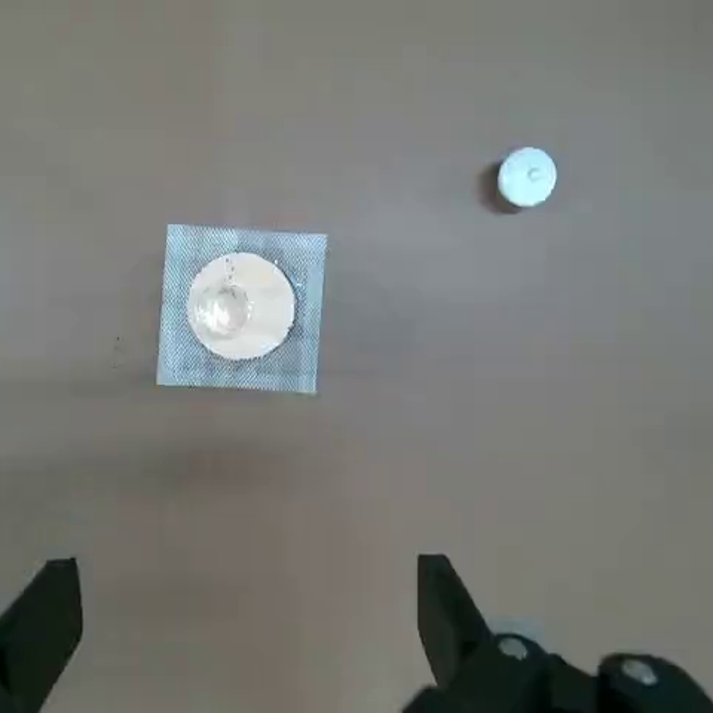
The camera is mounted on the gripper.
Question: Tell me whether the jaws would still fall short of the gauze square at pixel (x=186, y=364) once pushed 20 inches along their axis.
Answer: No

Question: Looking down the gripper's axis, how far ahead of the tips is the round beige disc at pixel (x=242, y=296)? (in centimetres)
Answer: 29.6 centimetres

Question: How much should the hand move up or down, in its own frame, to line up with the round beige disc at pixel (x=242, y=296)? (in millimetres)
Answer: Up: 69 millimetres

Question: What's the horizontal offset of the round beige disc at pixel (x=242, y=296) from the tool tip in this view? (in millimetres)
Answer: Left: 25 millimetres

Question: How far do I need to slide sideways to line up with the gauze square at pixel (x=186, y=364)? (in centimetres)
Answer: Left: 7.1 centimetres

